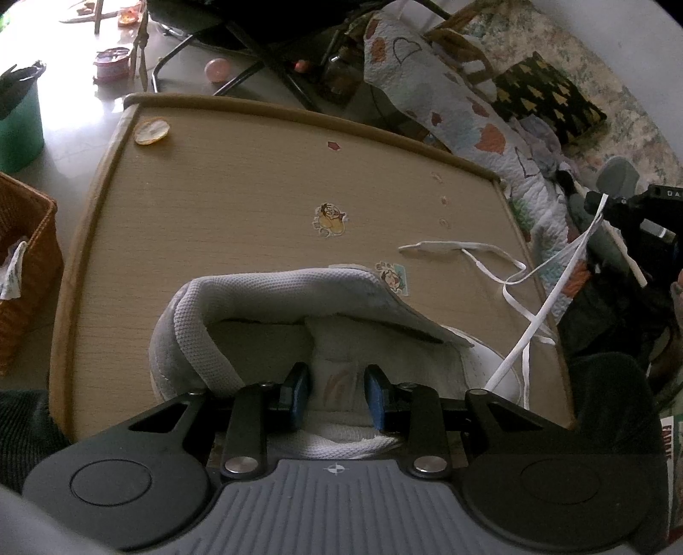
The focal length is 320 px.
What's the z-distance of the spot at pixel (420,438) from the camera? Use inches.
roughly 2.7 inches
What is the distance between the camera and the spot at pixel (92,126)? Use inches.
roughly 27.3 inches
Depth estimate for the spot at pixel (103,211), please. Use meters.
roughly 0.180 meters
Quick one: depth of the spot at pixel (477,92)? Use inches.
roughly 34.6 inches
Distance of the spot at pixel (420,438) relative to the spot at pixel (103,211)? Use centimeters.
roughly 23.8 centimeters
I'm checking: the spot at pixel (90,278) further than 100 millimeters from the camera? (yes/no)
yes
